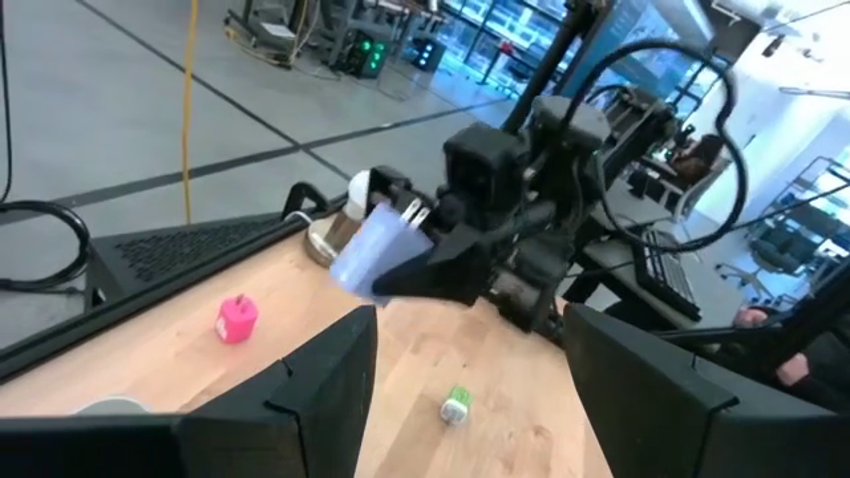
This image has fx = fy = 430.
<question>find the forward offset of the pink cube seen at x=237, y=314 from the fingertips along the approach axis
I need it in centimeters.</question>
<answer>31.5 cm</answer>
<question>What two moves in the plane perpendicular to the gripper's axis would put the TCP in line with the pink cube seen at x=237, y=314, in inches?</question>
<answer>left: 8.6 in, down: 6.9 in</answer>
